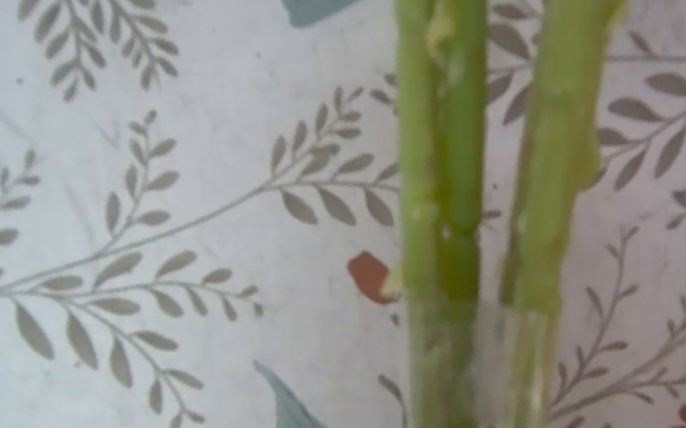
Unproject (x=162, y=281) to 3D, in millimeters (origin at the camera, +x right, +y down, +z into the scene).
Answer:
(-32, 12, 108)

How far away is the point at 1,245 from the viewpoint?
0.381 feet

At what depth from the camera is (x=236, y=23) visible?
11.0 centimetres

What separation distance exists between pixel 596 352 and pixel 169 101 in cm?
8.7

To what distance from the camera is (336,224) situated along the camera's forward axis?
4.00 inches

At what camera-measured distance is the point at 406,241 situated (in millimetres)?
96

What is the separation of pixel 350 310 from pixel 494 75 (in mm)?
46

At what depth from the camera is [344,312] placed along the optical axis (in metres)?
0.099

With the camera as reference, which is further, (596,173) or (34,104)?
(34,104)

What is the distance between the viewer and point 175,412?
0.344 feet

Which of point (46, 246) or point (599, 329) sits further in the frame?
point (46, 246)

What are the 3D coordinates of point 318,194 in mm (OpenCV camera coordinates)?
(-3, -3, 103)

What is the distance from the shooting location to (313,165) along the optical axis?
0.104 meters

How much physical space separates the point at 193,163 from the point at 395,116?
0.123ft

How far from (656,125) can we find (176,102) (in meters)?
0.085

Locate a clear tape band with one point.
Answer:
[507,372]

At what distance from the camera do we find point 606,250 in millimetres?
89
